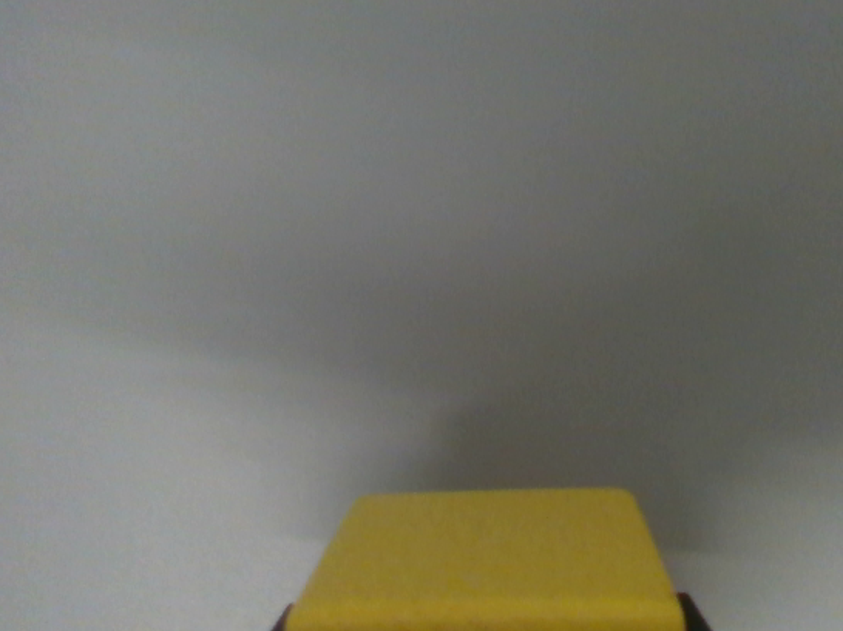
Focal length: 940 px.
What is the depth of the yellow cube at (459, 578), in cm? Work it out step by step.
Physical size ≈ 4.1 cm
Edge pixels: (311, 578), (667, 578)
Size in pixels = 667 - 311 = 356 px
Distance = focal length * physical size / size in pixels = 940 * 4.1 / 356 = 10.8 cm
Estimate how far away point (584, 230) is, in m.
0.154
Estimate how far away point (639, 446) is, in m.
0.158
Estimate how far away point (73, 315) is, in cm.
16.0
